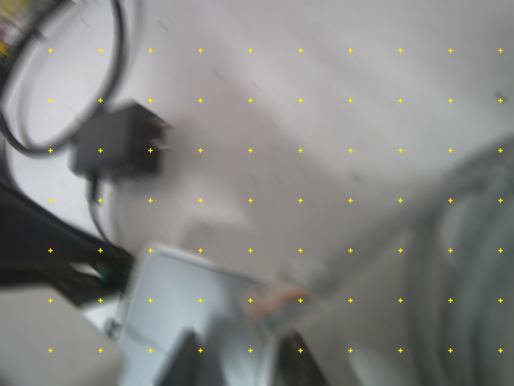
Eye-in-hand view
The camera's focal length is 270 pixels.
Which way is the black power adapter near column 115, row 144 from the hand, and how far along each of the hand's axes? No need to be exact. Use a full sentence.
Expressed in the hand's own frame, the displacement to the black power adapter near column 115, row 144 is 7 cm to the left, 4 cm up and 9 cm forward.
